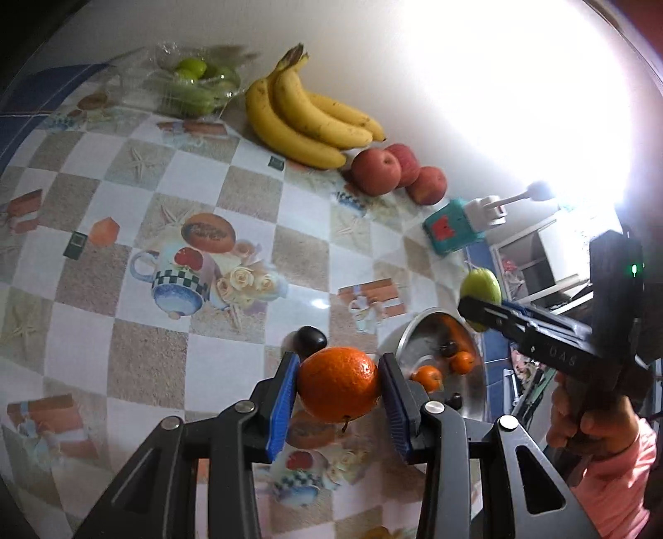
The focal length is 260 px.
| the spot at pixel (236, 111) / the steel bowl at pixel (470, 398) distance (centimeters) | 57.2 |
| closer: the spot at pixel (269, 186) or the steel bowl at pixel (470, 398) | spot at pixel (269, 186) |
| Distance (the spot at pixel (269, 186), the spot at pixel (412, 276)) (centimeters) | 23.5 |
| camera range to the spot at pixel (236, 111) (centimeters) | 27.5 |
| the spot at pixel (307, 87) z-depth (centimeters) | 31.2 |
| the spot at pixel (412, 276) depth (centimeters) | 36.5 |
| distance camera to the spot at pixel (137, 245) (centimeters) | 16.8 |
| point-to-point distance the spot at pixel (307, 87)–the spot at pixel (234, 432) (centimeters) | 44.8 |
